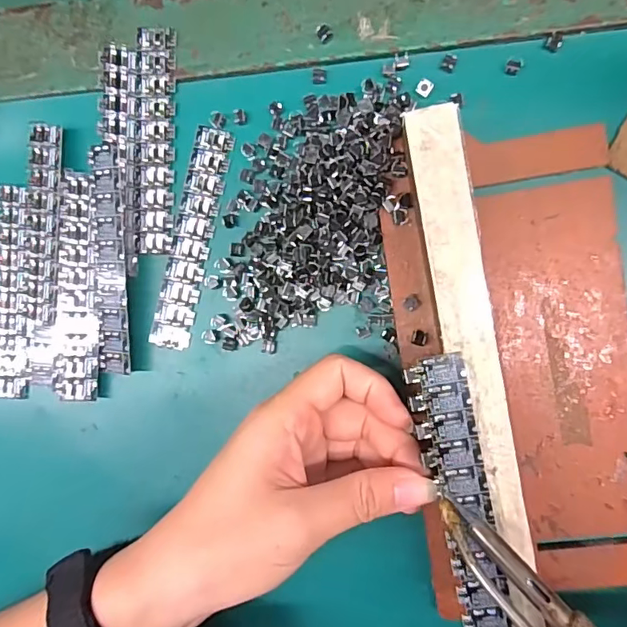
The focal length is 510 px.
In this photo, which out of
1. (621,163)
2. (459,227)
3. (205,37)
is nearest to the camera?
(459,227)

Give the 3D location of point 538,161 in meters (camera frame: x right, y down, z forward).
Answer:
(0.099, -0.067, 0.225)

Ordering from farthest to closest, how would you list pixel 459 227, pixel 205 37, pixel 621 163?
pixel 205 37 → pixel 621 163 → pixel 459 227

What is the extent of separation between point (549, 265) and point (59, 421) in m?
0.250

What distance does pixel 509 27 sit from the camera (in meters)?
0.229

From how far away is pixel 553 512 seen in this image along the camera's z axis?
22.7cm

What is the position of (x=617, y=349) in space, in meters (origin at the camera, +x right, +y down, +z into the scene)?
(0.132, 0.016, 0.223)

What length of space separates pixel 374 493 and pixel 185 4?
0.243 metres

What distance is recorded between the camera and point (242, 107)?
24.9cm

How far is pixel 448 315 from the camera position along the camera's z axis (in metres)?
0.200

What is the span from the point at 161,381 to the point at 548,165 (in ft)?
0.682

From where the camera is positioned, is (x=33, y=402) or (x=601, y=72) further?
(x=33, y=402)

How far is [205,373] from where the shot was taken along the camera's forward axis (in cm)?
25.4

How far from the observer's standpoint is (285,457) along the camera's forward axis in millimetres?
196

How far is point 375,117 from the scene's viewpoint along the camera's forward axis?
23.3cm

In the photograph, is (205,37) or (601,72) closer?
(601,72)

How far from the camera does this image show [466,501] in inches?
7.84

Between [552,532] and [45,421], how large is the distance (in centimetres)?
25.0

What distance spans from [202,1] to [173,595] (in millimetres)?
262

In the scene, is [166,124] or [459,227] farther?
[166,124]

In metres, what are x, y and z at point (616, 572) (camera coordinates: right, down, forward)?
(0.134, 0.114, 0.226)

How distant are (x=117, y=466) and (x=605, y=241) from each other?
0.835 feet

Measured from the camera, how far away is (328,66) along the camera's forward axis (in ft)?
0.791
